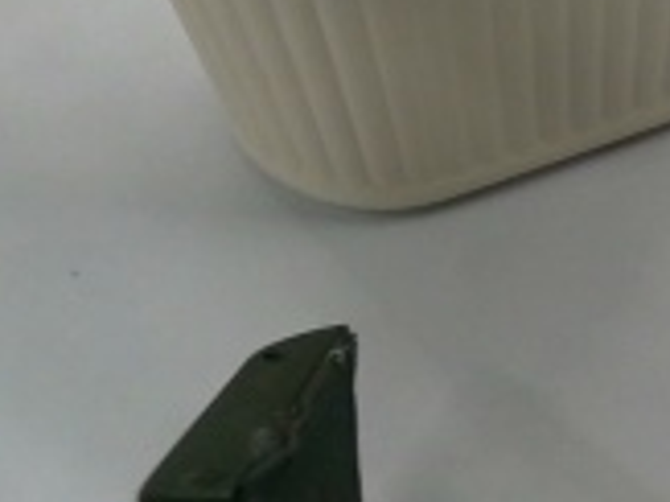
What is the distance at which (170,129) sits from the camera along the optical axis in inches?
6.06

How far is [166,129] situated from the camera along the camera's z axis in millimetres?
154

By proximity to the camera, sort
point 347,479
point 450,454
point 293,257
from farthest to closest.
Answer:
point 293,257 > point 450,454 > point 347,479

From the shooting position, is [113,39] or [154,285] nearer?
[154,285]

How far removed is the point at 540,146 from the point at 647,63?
0.061ft

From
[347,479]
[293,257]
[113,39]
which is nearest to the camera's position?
[347,479]

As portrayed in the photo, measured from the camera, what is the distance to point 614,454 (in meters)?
0.107

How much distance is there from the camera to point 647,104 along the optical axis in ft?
0.410

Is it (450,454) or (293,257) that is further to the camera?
(293,257)

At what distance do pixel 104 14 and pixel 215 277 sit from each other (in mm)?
61

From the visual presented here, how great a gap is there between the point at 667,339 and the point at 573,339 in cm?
1.3

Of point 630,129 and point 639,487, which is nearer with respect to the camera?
point 639,487

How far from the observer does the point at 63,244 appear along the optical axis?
0.146m

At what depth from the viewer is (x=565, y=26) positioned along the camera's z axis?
11.2cm

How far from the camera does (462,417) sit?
0.115 meters

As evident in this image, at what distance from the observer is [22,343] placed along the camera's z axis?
137 millimetres

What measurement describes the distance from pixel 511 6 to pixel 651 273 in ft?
0.135

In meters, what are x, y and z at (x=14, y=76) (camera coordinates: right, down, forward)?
(-0.052, -0.029, 0.168)

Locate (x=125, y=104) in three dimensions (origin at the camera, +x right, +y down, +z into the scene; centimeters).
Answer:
(-3.3, -2.3, 15.9)

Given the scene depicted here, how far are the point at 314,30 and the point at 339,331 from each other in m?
0.037

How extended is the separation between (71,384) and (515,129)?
0.070 m

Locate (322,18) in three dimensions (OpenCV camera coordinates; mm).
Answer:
(-1, -26, 107)

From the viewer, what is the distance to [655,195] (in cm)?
12.6
